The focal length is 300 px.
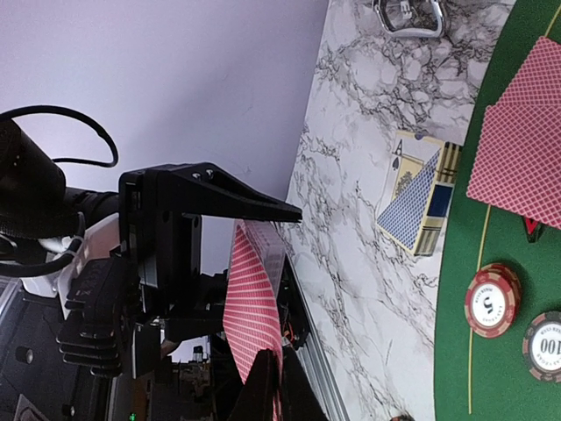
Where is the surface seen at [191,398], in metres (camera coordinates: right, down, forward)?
(-0.942, 2.188, 2.925)

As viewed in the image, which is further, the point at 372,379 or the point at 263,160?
the point at 263,160

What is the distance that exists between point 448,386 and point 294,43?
22.04 inches

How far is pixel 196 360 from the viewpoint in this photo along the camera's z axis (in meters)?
3.342

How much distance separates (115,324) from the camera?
0.092 m

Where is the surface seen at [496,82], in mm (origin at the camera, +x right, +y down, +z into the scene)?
(151, -85, 153)

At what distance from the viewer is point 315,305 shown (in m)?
0.439

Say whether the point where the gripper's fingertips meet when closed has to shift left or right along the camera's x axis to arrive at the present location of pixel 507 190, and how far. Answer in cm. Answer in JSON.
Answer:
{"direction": "right", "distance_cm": 13.3}

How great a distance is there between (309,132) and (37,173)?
0.439 meters

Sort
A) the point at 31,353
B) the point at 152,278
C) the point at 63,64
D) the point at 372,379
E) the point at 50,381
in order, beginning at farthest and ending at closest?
the point at 50,381 → the point at 31,353 → the point at 63,64 → the point at 372,379 → the point at 152,278

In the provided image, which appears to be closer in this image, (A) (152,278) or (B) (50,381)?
(A) (152,278)

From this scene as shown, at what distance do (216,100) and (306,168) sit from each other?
21.5 cm

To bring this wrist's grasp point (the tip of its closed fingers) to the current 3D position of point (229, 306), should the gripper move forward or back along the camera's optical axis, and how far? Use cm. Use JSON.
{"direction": "forward", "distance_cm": 6.4}

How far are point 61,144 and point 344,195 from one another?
0.565 m

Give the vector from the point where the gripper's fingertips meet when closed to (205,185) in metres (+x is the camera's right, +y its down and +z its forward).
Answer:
(-0.037, -0.064, 0.062)

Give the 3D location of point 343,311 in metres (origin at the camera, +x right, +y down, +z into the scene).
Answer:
(0.086, 0.127, 0.351)

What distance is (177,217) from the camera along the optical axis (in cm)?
18.2

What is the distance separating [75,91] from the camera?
474 millimetres

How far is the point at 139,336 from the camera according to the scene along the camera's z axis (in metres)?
0.936

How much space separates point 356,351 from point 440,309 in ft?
0.473

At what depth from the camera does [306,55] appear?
521 mm

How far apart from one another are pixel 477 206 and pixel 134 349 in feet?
3.503

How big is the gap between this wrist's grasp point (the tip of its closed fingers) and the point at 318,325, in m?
0.349

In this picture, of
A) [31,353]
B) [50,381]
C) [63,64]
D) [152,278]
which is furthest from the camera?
[50,381]

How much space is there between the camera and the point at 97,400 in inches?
142.10

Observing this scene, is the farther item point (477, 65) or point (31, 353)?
point (31, 353)

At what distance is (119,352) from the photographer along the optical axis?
0.303 feet
